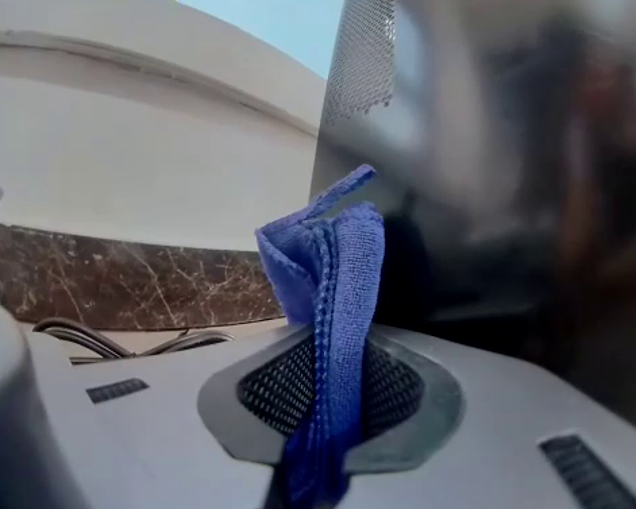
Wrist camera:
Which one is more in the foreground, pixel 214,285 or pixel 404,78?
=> pixel 404,78
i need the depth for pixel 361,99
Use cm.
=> 10.7 cm
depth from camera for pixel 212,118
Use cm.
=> 21.0 cm
